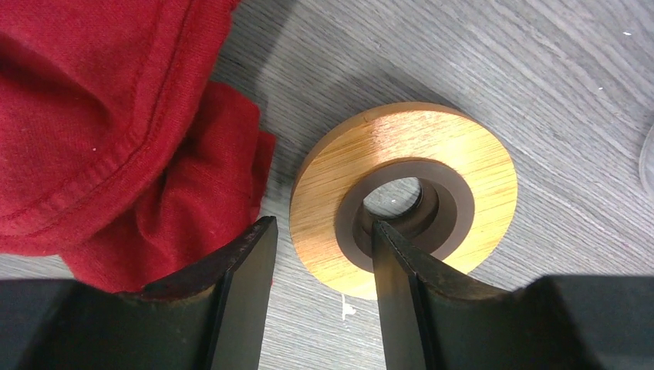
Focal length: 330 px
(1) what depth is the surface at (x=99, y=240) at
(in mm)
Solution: 113 mm from the camera.
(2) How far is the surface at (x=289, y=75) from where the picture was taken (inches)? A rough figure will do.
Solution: Maybe 5 in.
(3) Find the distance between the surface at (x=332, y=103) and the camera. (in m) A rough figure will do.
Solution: Maybe 0.14 m.
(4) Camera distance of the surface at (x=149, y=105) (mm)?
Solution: I'd estimate 91 mm.
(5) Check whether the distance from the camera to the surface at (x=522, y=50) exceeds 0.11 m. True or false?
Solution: true
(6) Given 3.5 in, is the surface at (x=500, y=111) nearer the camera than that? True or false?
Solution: false
